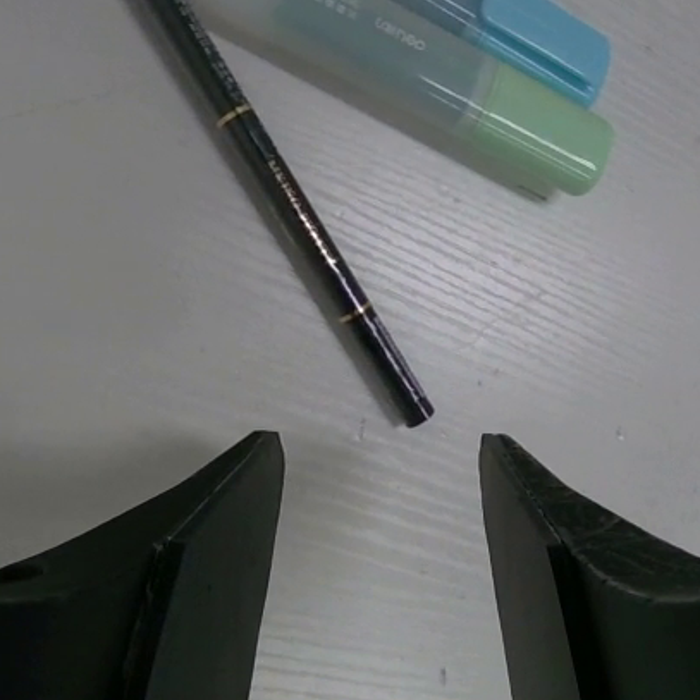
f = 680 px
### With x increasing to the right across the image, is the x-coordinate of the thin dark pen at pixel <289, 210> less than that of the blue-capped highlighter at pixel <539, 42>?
yes

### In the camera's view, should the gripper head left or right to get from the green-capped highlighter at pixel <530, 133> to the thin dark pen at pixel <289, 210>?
left

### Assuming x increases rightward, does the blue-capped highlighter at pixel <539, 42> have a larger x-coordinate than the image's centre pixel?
yes

